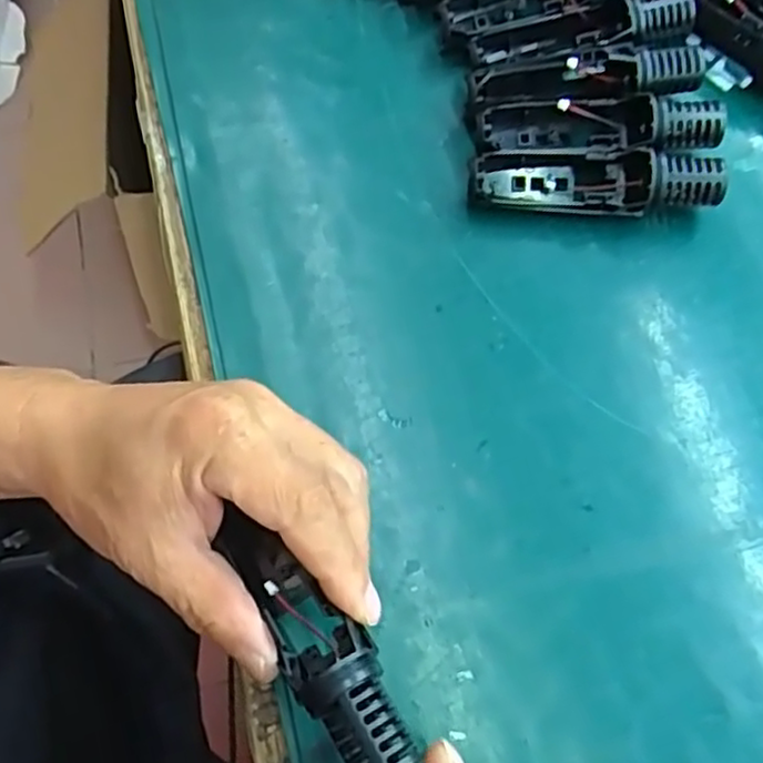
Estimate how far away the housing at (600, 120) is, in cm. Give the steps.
Opposite edges: (474, 128), (727, 118)
Physical span ≈ 13.0 cm
Apparent span = √((727 − 474)² + (128 − 118)²) = 253 px
Focal length ≈ 750 px
Distance from the camera = focal length × physical span / apparent span = 750 × 13.0 / 253 = 38.5 cm
